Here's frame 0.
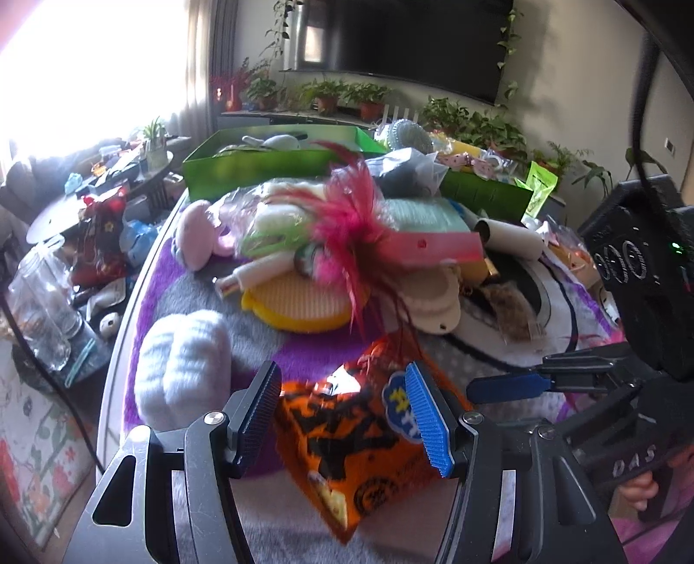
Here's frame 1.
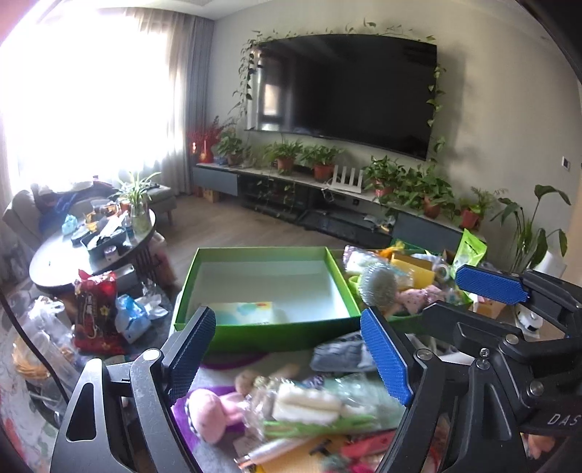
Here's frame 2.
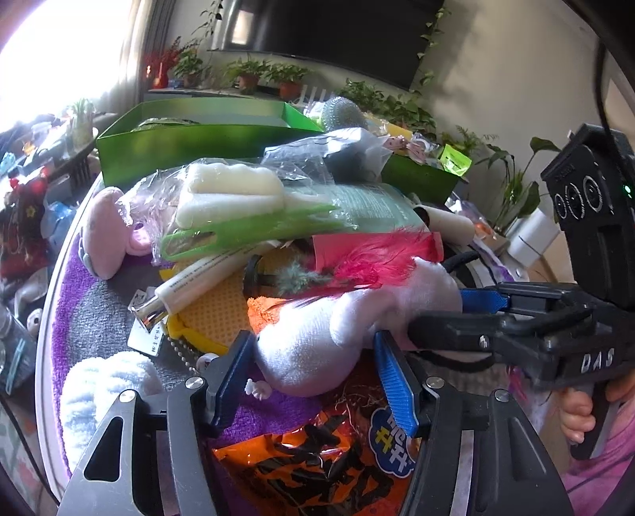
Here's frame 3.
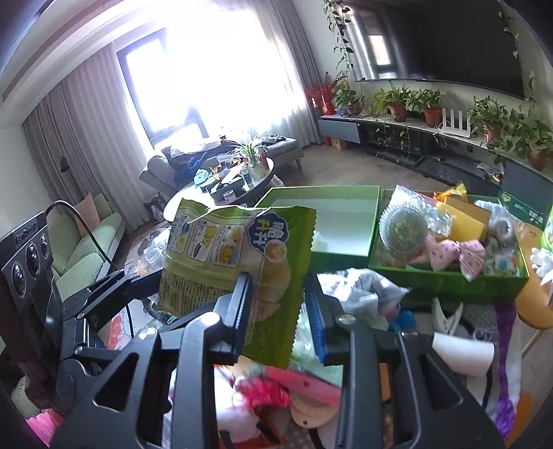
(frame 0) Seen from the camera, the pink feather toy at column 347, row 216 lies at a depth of 15 centimeters.
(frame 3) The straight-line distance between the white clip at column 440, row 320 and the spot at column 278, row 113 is 266 centimeters.
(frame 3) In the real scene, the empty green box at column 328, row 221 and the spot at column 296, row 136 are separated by 237 centimeters, point to point.
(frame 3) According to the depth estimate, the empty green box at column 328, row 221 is 47 centimeters from the camera.
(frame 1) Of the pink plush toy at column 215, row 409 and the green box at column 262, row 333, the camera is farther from the green box.
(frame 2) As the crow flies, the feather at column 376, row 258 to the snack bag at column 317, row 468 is 10 centimeters.
